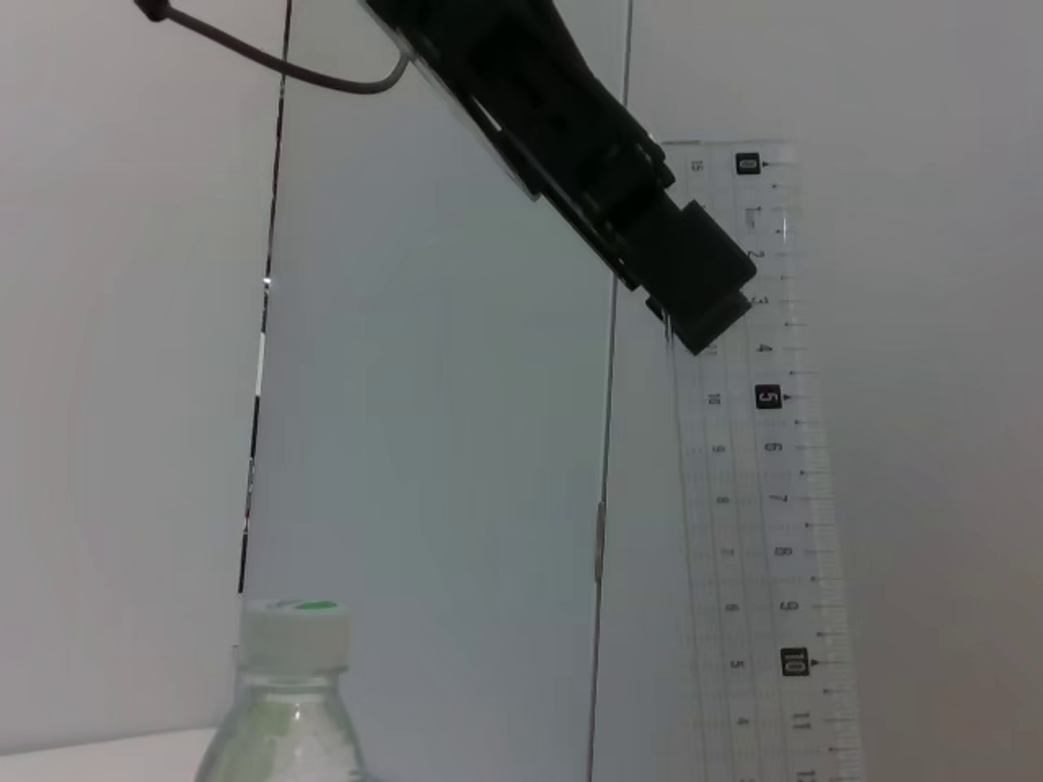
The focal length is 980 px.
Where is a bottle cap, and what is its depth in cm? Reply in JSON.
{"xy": [290, 636], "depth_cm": 29.4}
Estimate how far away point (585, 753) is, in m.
0.592
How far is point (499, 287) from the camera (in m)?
0.677
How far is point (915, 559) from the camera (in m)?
0.472
